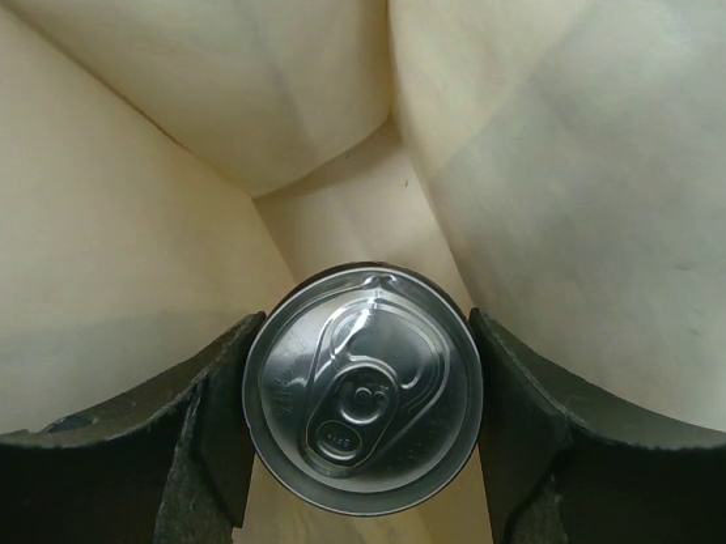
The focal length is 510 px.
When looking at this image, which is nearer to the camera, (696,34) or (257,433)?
(696,34)

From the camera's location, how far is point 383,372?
4.30 inches

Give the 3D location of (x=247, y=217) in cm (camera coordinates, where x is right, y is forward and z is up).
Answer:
(-6.2, 27.6, 2.9)

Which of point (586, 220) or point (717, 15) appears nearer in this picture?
point (717, 15)

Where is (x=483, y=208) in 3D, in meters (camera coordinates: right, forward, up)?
(0.045, 0.191, 0.024)

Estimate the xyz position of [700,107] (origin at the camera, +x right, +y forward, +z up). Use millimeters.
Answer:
(64, 95, 31)

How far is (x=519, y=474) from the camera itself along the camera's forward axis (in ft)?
0.331

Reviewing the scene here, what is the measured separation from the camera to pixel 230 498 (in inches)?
4.40

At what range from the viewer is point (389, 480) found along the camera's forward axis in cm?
11.4

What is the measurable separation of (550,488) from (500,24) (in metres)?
0.113

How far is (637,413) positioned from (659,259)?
0.057 metres

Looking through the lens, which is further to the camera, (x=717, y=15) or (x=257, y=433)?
(x=257, y=433)

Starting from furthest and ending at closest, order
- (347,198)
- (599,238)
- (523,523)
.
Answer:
(347,198), (599,238), (523,523)

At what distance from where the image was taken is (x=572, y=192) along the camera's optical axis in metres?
0.140

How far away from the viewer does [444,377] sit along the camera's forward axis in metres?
0.112

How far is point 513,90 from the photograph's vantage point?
14.3 centimetres

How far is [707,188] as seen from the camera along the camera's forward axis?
10.1cm

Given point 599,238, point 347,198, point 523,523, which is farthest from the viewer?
point 347,198

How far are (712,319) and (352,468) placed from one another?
89 millimetres

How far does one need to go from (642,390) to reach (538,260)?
5.0 centimetres

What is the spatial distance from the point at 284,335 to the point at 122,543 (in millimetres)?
52

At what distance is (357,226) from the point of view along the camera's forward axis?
0.998 ft

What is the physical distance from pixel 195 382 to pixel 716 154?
0.108 meters
